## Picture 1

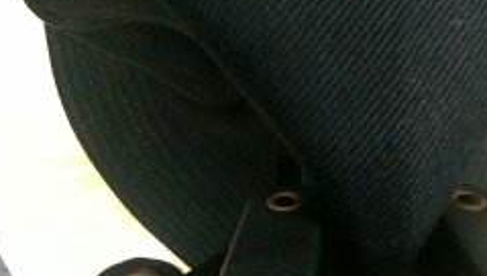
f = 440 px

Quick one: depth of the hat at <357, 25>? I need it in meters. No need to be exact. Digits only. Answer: 0.06
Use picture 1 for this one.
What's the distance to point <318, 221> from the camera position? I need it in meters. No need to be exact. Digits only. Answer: 0.07
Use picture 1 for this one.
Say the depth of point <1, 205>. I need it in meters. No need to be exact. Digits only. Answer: 0.25
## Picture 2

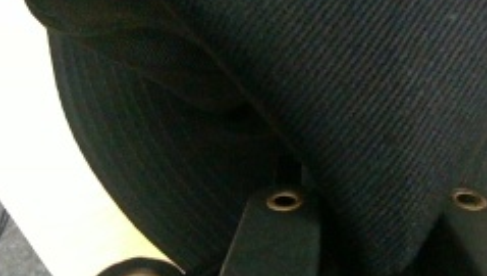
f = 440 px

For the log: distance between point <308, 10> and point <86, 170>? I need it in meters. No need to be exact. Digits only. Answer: 0.27
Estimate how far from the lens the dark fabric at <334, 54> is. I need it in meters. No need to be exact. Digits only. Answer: 0.06
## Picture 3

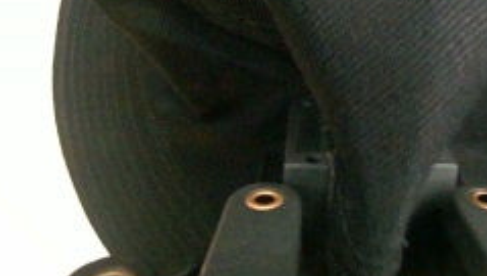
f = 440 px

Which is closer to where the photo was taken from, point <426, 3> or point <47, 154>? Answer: point <426, 3>
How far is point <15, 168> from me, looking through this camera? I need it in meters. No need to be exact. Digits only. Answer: 0.39
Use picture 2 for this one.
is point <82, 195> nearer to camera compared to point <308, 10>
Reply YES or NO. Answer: NO
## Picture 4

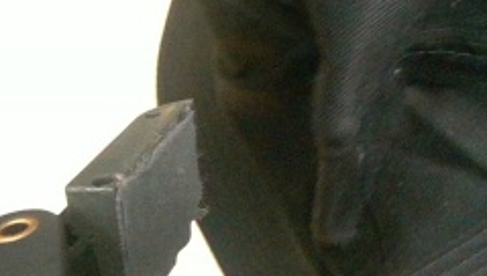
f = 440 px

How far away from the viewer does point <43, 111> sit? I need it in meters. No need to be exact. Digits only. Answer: 0.41
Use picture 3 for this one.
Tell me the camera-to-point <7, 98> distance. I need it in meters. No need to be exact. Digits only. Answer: 0.41
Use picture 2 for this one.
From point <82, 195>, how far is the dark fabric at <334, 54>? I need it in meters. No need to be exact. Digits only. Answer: 0.27
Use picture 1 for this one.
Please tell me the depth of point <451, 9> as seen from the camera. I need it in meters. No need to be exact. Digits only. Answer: 0.06
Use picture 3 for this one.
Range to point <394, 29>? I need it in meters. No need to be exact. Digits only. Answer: 0.06
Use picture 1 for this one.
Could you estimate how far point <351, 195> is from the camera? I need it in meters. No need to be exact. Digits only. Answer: 0.07
